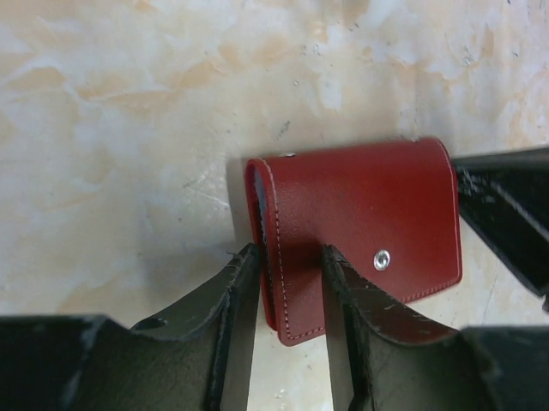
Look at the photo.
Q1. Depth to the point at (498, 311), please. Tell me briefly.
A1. Around 26.0 centimetres.

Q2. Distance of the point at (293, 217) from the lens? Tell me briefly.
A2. Estimated at 14.3 centimetres.

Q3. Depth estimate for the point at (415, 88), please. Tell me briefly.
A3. I'd estimate 19.7 centimetres.

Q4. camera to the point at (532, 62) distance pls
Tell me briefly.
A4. It's 25.8 centimetres away.

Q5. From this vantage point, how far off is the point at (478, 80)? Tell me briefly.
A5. It's 22.6 centimetres away.

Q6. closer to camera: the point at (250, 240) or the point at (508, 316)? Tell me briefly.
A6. The point at (250, 240) is closest.

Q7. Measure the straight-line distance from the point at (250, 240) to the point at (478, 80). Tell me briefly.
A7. They're about 18.1 centimetres apart.

